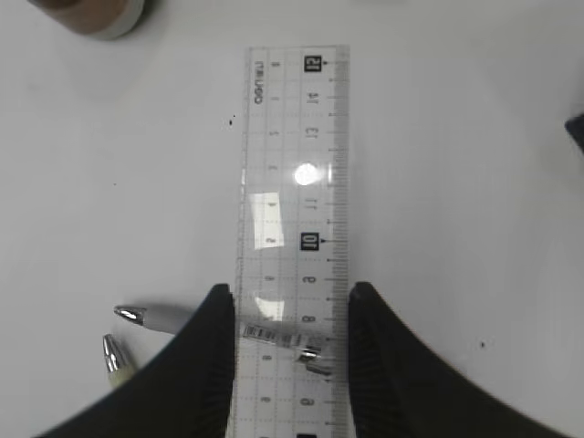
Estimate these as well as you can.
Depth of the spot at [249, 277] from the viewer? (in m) 0.12m
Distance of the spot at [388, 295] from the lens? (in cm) 20cm
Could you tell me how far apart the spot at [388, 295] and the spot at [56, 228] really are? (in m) 0.16m
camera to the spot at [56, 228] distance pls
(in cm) 22cm
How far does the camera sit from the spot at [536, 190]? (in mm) 195mm
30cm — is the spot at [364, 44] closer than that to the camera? yes
